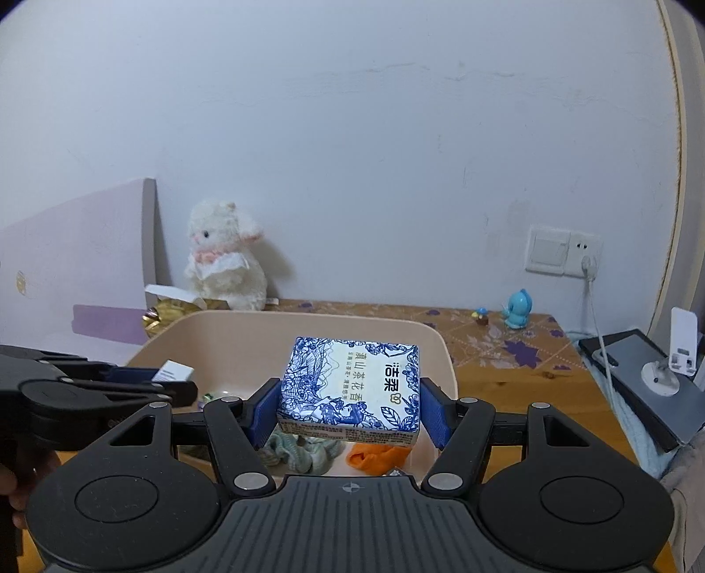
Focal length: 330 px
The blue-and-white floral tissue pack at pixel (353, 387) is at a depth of 12.5 centimetres.
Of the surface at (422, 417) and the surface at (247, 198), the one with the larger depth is the surface at (247, 198).
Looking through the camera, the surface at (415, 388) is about 12.4 centimetres away.
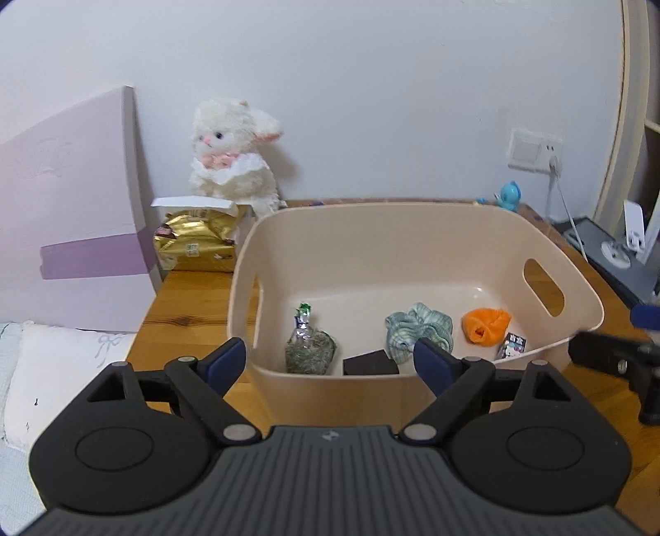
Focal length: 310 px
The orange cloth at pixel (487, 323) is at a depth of 29.6 centimetres.
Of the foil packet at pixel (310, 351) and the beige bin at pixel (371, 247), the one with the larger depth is the beige bin.
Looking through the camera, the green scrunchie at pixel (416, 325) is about 28.5 centimetres away.
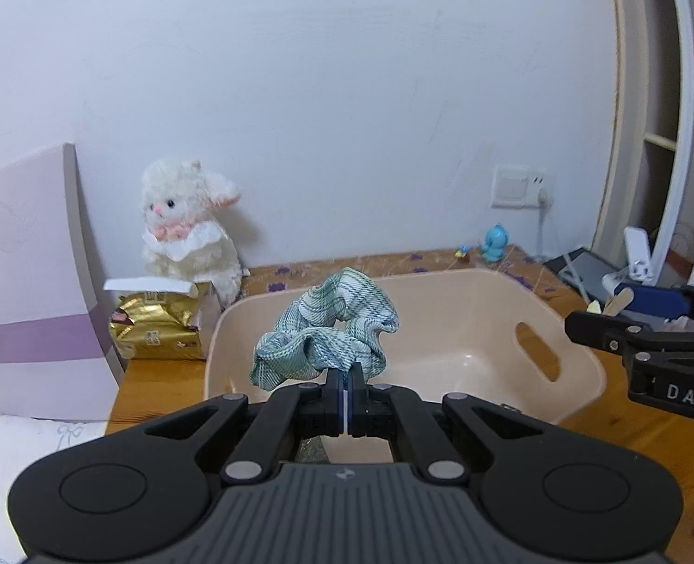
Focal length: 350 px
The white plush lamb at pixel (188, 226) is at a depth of 43.9 centimetres.
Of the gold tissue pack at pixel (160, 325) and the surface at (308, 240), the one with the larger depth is the surface at (308, 240).
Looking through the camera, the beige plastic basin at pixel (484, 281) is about 35.1 centimetres away.
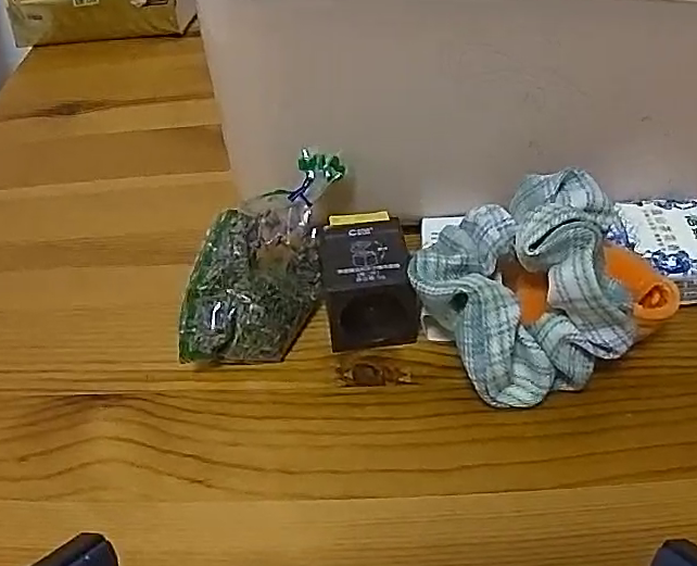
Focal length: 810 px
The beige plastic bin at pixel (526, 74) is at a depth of 28.5 centimetres.
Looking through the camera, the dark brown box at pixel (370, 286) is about 28.3 centimetres away.
